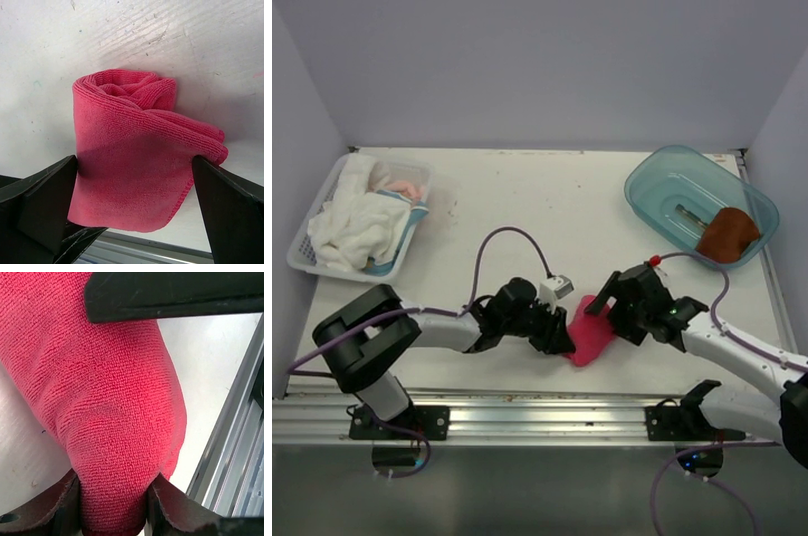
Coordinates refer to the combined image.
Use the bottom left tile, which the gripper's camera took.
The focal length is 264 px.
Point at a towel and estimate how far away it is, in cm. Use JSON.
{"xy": [100, 389], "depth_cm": 10.2}
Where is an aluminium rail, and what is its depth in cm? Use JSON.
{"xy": [249, 444], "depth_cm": 27.8}
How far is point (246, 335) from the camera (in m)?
0.287
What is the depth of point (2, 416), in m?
0.139
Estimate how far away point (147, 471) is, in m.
0.104
